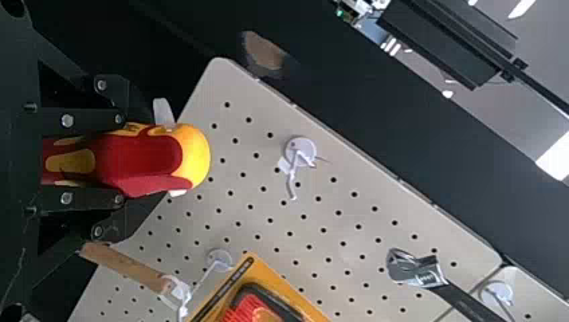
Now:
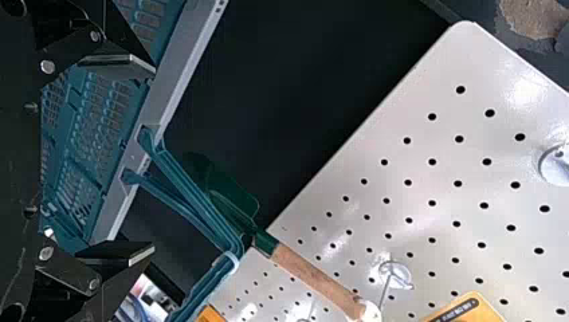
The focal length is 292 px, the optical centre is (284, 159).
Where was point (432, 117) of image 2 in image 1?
[214, 126]
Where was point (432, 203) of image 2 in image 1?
[230, 193]
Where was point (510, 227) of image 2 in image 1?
[283, 202]
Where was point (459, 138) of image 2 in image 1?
[235, 140]
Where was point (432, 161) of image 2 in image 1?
[222, 160]
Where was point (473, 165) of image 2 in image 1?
[248, 159]
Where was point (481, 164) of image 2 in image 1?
[253, 157]
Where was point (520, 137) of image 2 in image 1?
[270, 135]
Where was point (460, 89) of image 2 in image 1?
[227, 104]
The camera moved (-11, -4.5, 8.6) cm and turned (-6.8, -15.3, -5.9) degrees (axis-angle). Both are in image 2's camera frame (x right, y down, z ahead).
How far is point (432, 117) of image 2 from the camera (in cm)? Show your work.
In image 1: (214, 126)
Lens distortion: small
Corrected for the turn = (214, 126) rotated by (6.8, 15.3, 5.9) degrees = (298, 88)
Shift in x = 298 − 432 = -134 px
Pixels from centre = 298 − 284 = 14 px
Depth = (focal length × move right − pixels from centre × move ahead) ÷ shift = (292 × (-11) − 14 × 8.6) ÷ (-134) = (-3212 − 120.4) ÷ (-134) = -3332.4 ÷ (-134) = 24.9 cm
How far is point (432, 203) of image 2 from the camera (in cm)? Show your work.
In image 1: (230, 193)
Lens distortion: small
Corrected for the turn = (230, 193) rotated by (6.8, 15.3, 5.9) degrees = (307, 156)
Shift in x = 307 − 432 = -125 px
Pixels from centre = 307 − 284 = 23 px
Depth = (focal length × move right − pixels from centre × move ahead) ÷ shift = (292 × (-11) − 23 × 8.6) ÷ (-125) = (-3212 − 197.8) ÷ (-125) = -3409.8 ÷ (-125) = 27.3 cm
